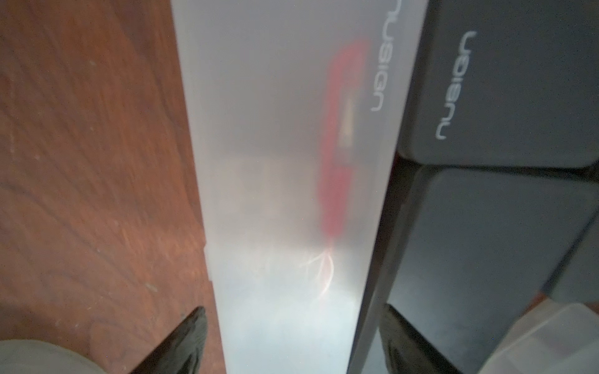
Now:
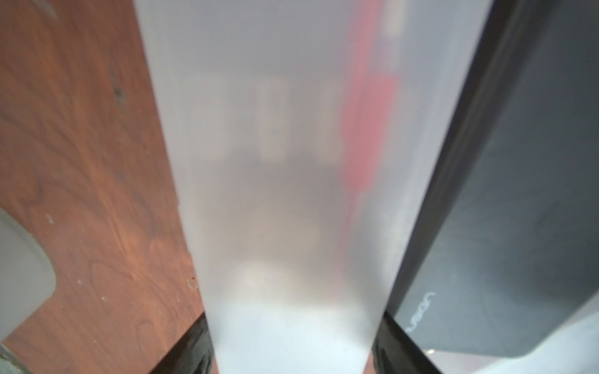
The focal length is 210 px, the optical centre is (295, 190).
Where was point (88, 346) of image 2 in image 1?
out of view
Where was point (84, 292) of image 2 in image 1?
out of view
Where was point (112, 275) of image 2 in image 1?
out of view
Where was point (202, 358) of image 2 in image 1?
on the gripper
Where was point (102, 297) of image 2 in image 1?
out of view
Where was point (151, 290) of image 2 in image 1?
out of view
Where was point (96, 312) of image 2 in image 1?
out of view
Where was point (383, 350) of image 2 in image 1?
on the gripper
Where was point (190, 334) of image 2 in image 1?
on the gripper
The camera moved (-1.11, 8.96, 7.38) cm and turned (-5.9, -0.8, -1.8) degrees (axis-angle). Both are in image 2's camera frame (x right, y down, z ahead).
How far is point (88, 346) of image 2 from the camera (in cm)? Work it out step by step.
Match in image 1: out of view, so can't triangulate
Estimated depth ~ 15.7 cm
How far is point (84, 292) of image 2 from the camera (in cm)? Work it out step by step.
Match in image 1: out of view, so can't triangulate
Estimated depth ~ 12.5 cm
